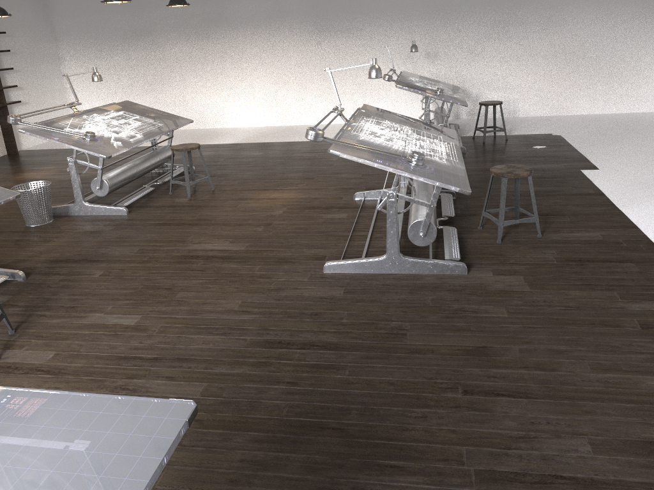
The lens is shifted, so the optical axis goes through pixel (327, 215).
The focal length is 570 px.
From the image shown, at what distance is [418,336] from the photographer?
3.08 meters

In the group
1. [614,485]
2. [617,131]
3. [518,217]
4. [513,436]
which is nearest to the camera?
[614,485]

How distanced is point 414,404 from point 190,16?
8961 mm

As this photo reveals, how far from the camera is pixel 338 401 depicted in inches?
102

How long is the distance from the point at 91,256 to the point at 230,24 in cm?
640

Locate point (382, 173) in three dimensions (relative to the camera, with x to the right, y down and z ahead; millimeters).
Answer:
(632, -477, 6475)

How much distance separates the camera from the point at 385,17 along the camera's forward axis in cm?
934

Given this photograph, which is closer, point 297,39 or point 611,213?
point 611,213

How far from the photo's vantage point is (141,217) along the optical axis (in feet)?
18.0

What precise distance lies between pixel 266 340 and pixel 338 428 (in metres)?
0.85

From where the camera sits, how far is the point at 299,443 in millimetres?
2347

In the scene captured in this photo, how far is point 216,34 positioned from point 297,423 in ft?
28.4

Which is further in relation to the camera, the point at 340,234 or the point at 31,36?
the point at 31,36

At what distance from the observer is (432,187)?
4633 mm

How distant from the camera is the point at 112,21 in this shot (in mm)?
10138

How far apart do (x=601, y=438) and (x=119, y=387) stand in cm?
220

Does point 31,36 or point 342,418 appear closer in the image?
point 342,418

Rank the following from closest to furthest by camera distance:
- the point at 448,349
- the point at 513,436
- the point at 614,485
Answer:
the point at 614,485
the point at 513,436
the point at 448,349

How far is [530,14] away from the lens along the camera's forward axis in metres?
8.96

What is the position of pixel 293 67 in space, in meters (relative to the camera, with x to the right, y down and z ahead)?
(-0.58, -2.59, 9.86)

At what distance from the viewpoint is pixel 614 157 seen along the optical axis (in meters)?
6.49

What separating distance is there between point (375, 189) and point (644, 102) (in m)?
5.82

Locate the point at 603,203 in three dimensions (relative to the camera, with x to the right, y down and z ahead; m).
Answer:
(2.44, -0.10, 4.98)
